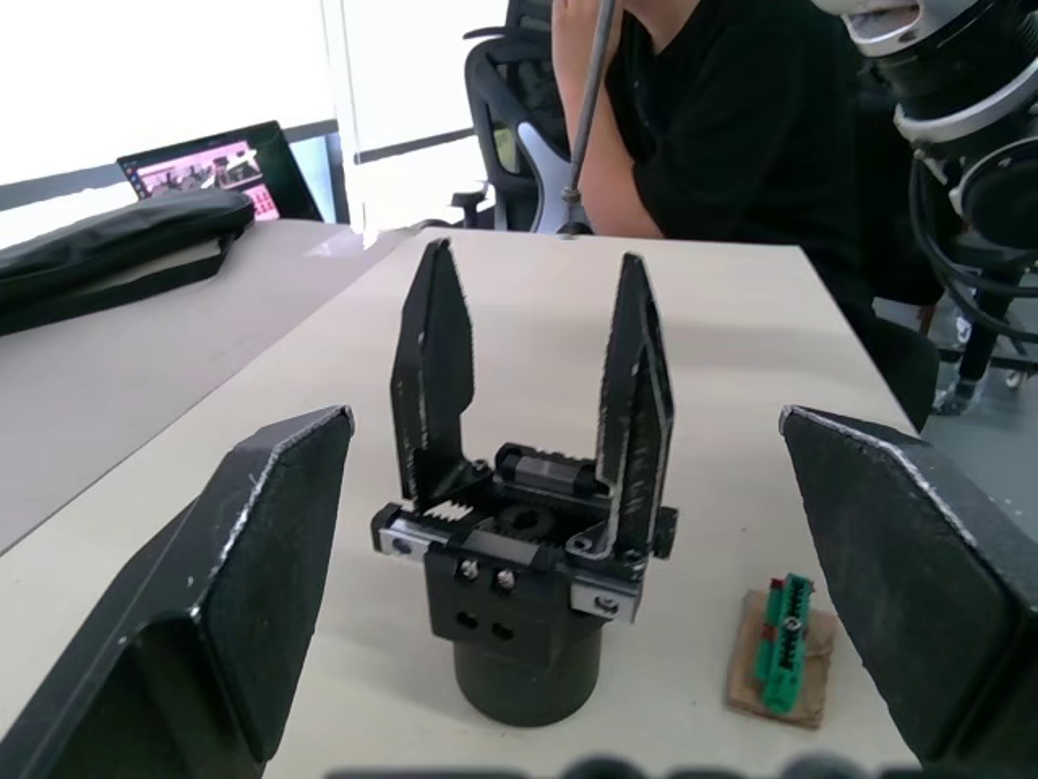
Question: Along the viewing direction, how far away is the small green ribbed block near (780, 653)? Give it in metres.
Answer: Relative to the camera, the small green ribbed block near (780, 653) sits at a depth of 0.196 metres.

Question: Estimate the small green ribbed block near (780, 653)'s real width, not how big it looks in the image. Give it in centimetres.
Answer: The physical width of the small green ribbed block near (780, 653) comes out to 1.3 centimetres.

